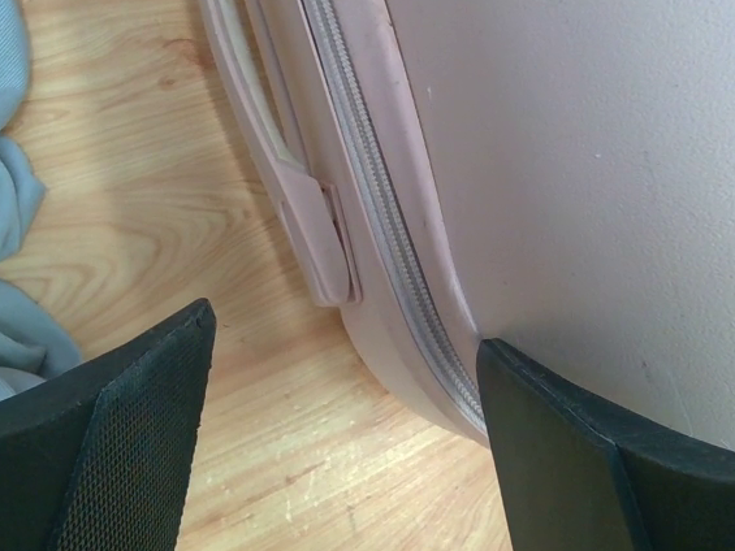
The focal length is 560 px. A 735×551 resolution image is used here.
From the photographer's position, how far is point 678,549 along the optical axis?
62 millimetres

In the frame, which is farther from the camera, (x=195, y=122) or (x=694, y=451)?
(x=195, y=122)

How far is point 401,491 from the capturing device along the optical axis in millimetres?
282

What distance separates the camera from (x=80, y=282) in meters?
0.242

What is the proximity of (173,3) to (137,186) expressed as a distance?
9.6cm

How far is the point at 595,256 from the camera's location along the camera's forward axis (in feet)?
0.366

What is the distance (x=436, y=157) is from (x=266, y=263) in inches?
6.31

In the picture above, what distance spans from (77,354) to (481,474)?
0.208 meters

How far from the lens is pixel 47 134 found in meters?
0.244

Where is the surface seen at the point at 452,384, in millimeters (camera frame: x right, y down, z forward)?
(22, 28, 146)

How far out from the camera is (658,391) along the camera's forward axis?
0.109 metres

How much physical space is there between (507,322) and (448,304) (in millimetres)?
16

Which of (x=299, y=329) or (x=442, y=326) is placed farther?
(x=299, y=329)

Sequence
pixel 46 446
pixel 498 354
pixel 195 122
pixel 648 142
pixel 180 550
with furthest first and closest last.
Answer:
pixel 195 122 > pixel 180 550 > pixel 498 354 > pixel 648 142 > pixel 46 446

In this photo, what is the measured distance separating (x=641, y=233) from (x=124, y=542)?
0.351 feet

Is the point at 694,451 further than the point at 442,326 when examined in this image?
No

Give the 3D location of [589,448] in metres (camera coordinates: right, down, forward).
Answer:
(0.033, 0.026, 0.084)

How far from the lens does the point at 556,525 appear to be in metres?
0.097

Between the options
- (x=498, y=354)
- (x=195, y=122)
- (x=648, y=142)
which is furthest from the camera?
(x=195, y=122)

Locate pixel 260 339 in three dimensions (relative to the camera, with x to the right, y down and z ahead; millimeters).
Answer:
(-51, 31, 267)

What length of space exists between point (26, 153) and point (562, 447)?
0.248 meters

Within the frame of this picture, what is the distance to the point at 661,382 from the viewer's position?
0.108 meters

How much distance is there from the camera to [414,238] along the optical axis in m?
0.136
